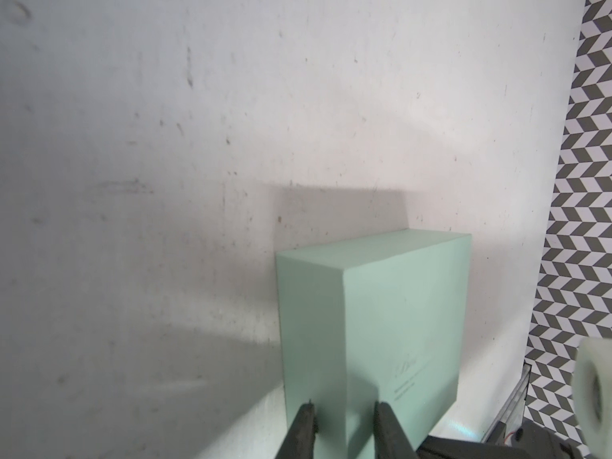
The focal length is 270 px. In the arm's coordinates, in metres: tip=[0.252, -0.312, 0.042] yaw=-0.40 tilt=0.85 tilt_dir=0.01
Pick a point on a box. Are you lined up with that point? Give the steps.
Box: pixel (402, 312)
Going straight down, the gripper lands at: (324, 405)
Error right in the image ≈ 0.029 m
Error up in the image ≈ 0.027 m
Image right, in the arm's axes = (cos(yaw), sin(yaw)) = (cos(-0.40), sin(-0.40)) = (0.921, -0.389)
Image up, in the arm's axes = (-sin(yaw), cos(yaw)) = (0.389, 0.921)
Move = error right × image right + error up × image up = 0.029 × (0.921, -0.389) + 0.027 × (0.389, 0.921) = (0.037, 0.014) m
Goal = tip + move = (0.252, -0.312) + (0.037, 0.014) = (0.289, -0.298) m
Distance to move = √(0.037² + 0.014²) = 0.040 m
Lined up (within 0.02 m)? 0.040 ≥ 0.02, so no
